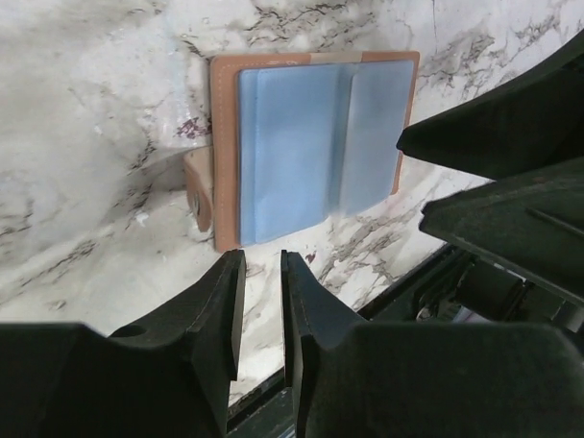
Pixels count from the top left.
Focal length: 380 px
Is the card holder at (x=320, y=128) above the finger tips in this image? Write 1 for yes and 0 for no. 1
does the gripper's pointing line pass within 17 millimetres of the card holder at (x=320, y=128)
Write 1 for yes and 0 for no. 0
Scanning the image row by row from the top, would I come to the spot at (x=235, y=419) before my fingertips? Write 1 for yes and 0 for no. 0
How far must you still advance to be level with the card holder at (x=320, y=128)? 3.5 inches
